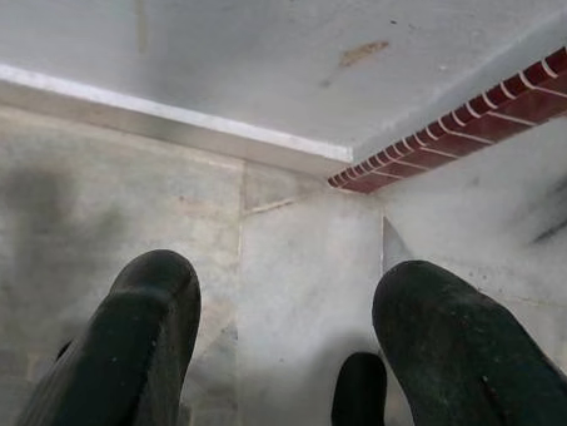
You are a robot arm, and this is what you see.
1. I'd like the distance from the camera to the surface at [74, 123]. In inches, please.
Roughly 25.0 in.
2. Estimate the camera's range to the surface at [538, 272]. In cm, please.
Roughly 83.1 cm.
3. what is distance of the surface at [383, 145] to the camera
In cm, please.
Roughly 57.6 cm.
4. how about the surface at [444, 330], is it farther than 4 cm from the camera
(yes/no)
Yes.
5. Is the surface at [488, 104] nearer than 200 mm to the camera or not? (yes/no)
No.
